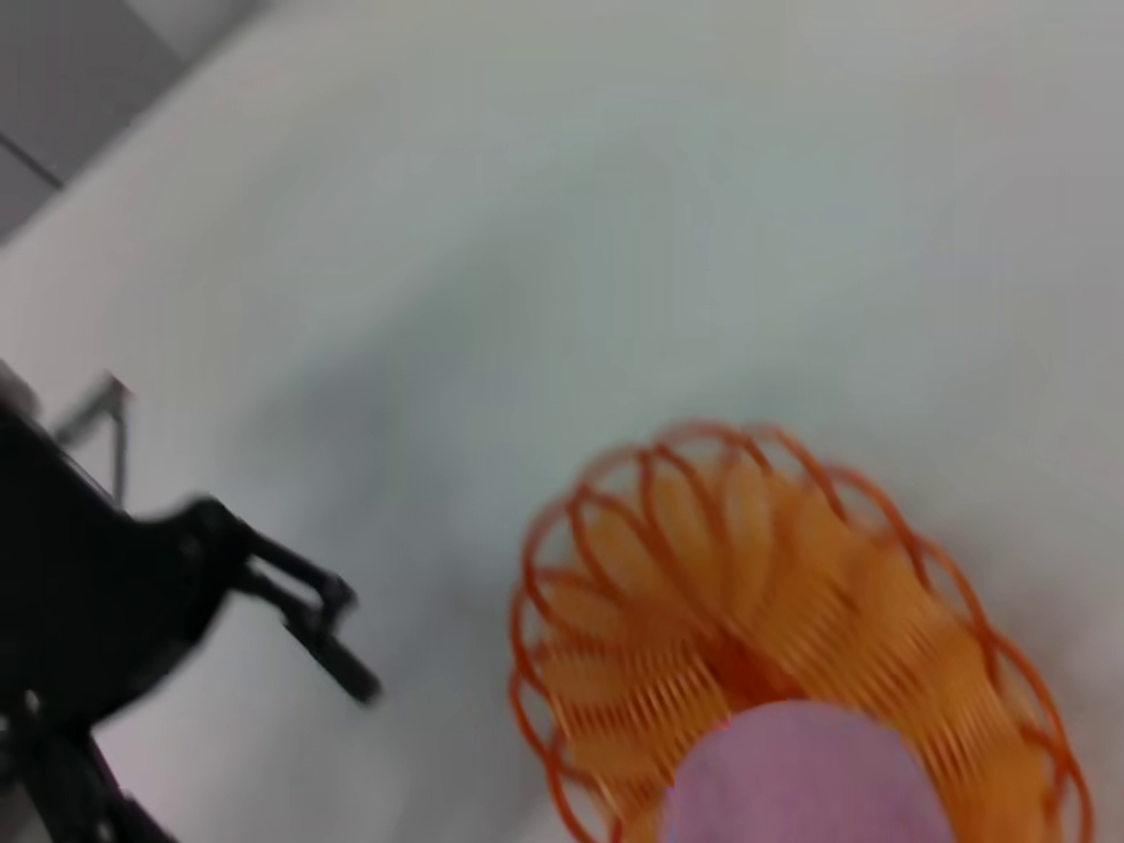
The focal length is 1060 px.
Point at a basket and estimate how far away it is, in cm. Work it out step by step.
Location: (791, 634)
Endpoints: (511, 632), (998, 632)
Size in the image = 998 - 511 = 487 px
Actual size: about 14.0 cm
Distance = focal length * actual size / size in the image = 1060 * 14.0 / 487 = 30.5 cm
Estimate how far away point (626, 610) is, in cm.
34.5
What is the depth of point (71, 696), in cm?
27.4
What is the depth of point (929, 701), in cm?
29.1
